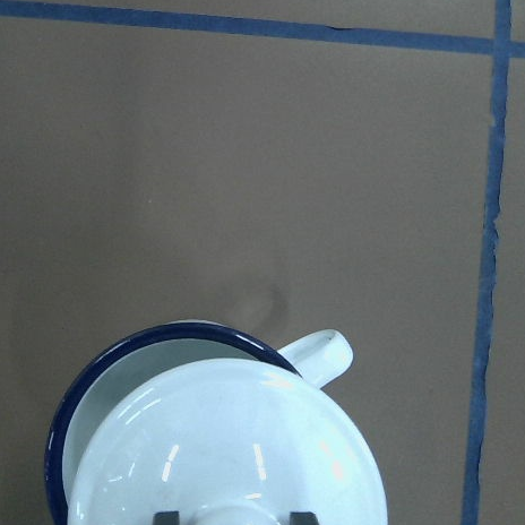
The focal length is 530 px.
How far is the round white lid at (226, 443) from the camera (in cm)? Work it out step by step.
True span ≈ 8.9 cm
Opposite edges: (89, 443), (364, 443)
Span in pixels = 364 - 89 = 275 px
Distance from the camera = focal length × true span / span in pixels = 530 × 8.9 / 275 = 17.2 cm
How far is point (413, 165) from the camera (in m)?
0.303
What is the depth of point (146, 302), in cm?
30.0
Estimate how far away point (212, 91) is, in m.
0.305
